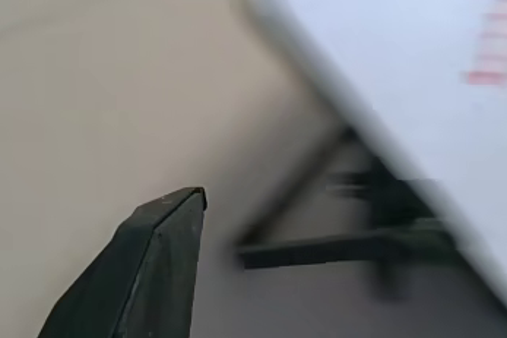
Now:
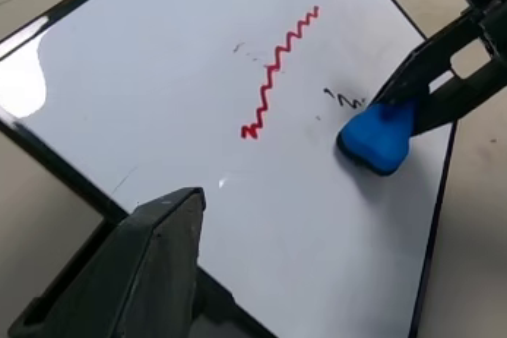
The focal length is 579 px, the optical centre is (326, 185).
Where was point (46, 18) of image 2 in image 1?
out of view
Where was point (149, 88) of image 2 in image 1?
[401, 22]
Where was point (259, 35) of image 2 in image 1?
out of view
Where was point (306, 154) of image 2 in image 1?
out of view
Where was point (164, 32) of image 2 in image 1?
out of view
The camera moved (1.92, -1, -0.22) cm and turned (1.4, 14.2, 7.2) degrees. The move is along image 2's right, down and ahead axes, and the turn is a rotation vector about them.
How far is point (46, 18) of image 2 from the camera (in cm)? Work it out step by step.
Same point in image 1: out of view, so can't triangulate
Depth by eye ≈ 11.1 cm
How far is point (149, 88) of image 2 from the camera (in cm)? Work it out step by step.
Same point in image 1: (401, 22)
Lens distortion: small
With the camera's turn undone = (401, 22) rotated by (-1.4, -14.2, -7.2) degrees = (237, 38)
Parallax in x = 237 − 149 = 88 px
Pixels from centre = 237 − 326 = -89 px
Depth = (focal length × move right − pixels from centre × move ahead) / parallax = (579 × 1.92 − (-89) × (-0.22)) / 88 = (1111.68 − 19.58) / 88 = 1092.1 / 88 = 12.4 cm
